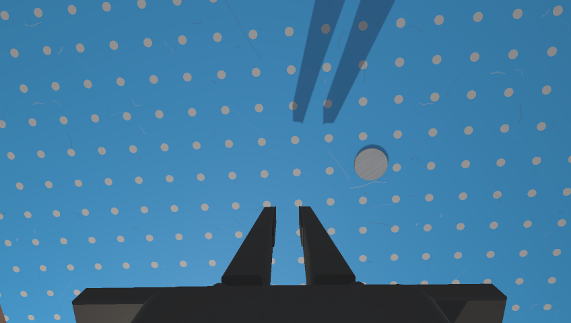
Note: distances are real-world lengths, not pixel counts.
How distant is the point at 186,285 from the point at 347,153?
15.5 cm

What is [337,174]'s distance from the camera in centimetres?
17.9

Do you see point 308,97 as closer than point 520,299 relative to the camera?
Yes

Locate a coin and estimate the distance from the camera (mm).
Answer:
(370,163), 174 mm

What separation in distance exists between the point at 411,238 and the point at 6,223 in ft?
0.965

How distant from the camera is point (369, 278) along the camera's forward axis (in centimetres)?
19.5

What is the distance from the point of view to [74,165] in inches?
7.30

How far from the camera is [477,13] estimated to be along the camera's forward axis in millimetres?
155

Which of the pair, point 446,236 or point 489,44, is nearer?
point 489,44

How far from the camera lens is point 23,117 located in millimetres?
180

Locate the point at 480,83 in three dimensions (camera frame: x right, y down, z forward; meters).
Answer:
(0.119, -0.047, 0.163)

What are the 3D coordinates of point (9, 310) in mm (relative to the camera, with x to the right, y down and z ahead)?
(-222, 120, 214)

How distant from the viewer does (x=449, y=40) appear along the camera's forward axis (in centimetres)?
15.8

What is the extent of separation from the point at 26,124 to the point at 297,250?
8.06 inches

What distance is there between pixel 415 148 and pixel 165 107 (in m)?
0.164

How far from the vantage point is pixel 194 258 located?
0.197 meters

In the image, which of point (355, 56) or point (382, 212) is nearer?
point (355, 56)

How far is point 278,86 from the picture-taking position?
16.8 centimetres
